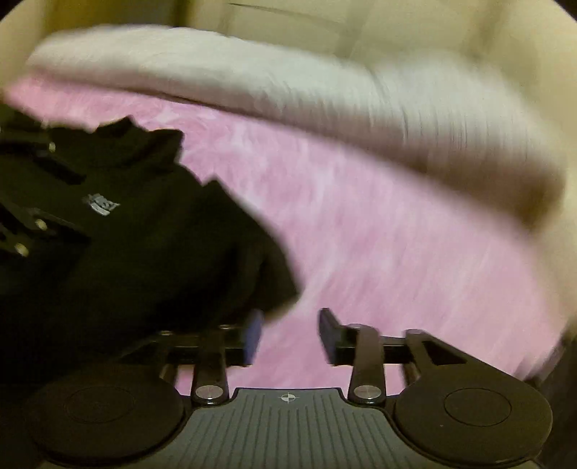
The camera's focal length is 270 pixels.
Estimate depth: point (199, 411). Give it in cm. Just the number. 5.1
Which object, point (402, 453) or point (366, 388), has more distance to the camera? point (366, 388)
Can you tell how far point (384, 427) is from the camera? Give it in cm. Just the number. 4.5
